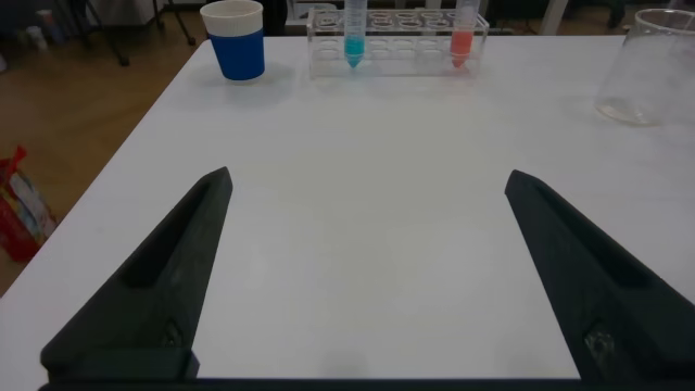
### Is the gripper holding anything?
No, it's empty.

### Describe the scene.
A dark two-fingered gripper is open over a white tabletop. Toward the far side are a blue and white cup, a clear rack holding two tubes of colored liquid, and a clear glass container. Brown flooring and a red bag are visible off to the left.

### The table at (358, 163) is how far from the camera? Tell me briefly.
From where the picture was taken, the table at (358, 163) is about 35.9 cm away.

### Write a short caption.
Open gripper over a white lab-style table

